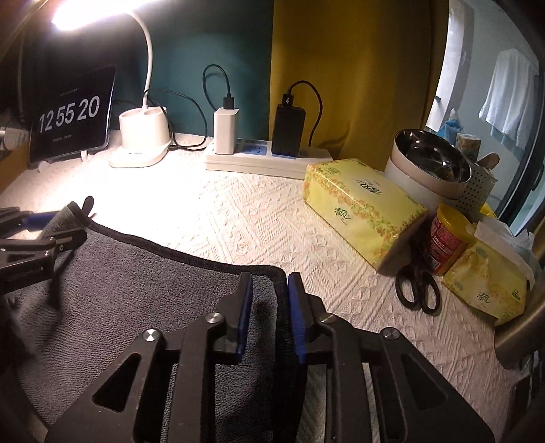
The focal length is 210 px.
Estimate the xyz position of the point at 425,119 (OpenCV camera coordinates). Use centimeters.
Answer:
(25.9, -17.3, 24.8)

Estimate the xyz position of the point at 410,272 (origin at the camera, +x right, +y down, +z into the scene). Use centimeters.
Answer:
(14.7, 5.2, 17.9)

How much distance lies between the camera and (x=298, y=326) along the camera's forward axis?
0.08 meters

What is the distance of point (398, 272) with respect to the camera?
180mm

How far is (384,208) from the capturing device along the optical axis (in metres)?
0.17

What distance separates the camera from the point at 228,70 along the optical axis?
25.8 cm

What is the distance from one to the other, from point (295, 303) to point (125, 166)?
0.32 m

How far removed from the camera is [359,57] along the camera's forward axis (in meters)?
0.20

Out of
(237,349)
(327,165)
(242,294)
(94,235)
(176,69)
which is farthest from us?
(176,69)

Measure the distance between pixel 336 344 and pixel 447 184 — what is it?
22.5 centimetres

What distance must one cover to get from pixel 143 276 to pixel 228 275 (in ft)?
0.22

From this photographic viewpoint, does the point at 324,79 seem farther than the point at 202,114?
No

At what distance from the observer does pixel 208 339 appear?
0.208ft

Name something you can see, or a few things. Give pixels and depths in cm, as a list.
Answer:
- yellow tissue pack [361,208]: 17.6 cm

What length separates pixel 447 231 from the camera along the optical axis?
15.9 cm

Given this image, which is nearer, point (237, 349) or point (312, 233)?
point (237, 349)

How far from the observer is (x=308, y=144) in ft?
1.11

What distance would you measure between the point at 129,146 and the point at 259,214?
26.6 centimetres
